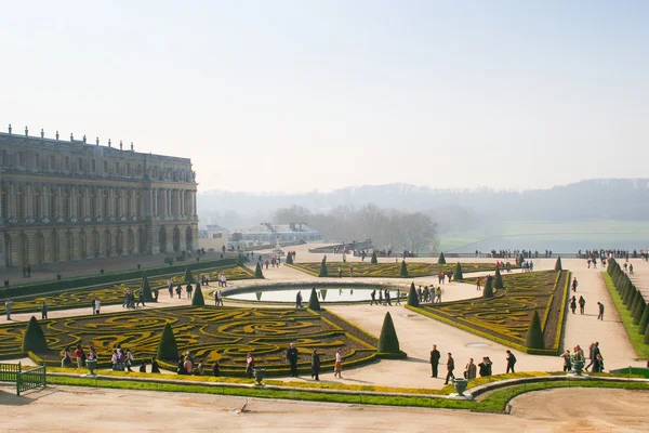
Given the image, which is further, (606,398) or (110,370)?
(110,370)

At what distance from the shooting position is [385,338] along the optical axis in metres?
32.7

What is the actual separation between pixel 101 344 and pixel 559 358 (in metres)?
20.6

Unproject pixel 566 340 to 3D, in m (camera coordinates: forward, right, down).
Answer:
(36.41, 11.67, 5.98)

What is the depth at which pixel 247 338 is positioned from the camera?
36.5 meters

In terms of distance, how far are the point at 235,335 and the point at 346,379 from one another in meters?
10.3

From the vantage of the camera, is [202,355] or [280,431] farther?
[202,355]

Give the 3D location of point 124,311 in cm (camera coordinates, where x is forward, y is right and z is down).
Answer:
(4722, -1250, 593)

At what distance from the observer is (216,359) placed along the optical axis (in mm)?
31109

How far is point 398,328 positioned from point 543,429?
20.3 m

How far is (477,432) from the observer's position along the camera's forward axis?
65.2ft

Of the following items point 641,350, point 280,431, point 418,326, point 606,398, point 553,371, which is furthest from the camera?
point 418,326

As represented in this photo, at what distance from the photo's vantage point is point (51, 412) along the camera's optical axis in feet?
70.4

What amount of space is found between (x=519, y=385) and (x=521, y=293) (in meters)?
29.8

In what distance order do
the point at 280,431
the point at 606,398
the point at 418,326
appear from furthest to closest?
the point at 418,326
the point at 606,398
the point at 280,431

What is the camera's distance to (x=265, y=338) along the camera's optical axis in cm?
3609

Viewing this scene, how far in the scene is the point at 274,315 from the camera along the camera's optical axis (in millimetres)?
44031

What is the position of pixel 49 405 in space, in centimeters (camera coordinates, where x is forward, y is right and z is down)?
(2233, -815, 559)

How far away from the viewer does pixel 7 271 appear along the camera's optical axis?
73.2 m

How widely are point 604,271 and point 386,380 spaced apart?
164ft

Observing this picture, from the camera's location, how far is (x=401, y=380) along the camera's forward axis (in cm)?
2819

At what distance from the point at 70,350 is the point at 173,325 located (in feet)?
24.9

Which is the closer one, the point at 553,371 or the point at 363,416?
the point at 363,416
